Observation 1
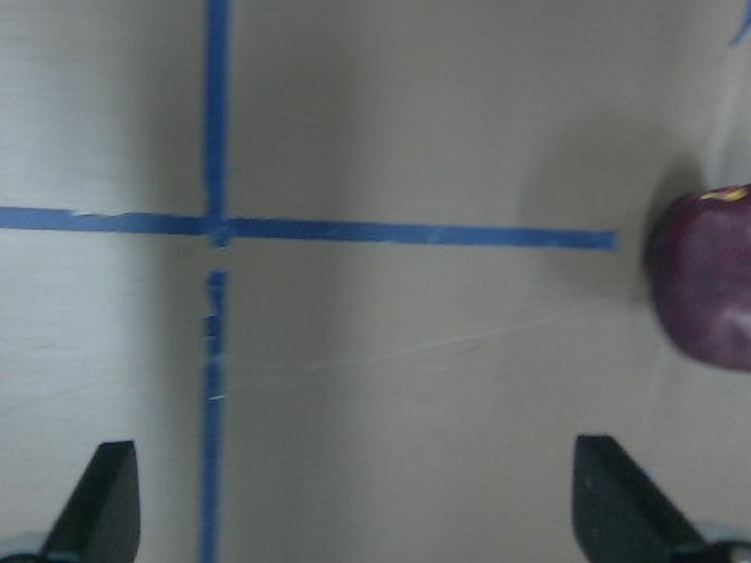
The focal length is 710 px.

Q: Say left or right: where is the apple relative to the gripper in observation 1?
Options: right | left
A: right
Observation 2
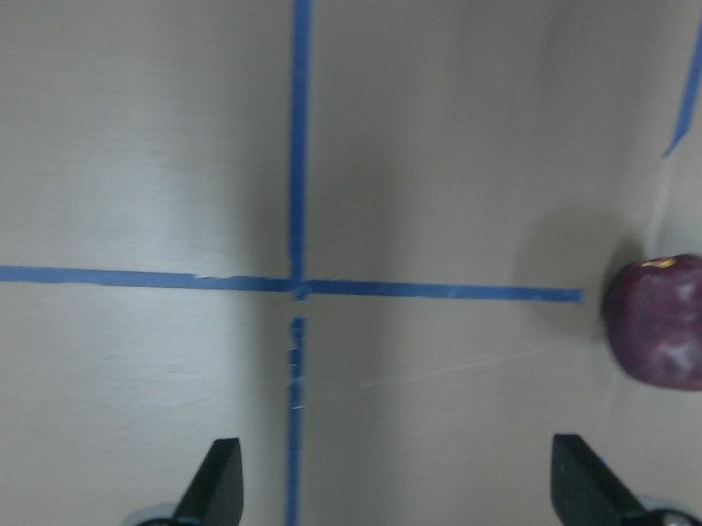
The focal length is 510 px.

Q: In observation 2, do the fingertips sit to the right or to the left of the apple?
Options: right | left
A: left
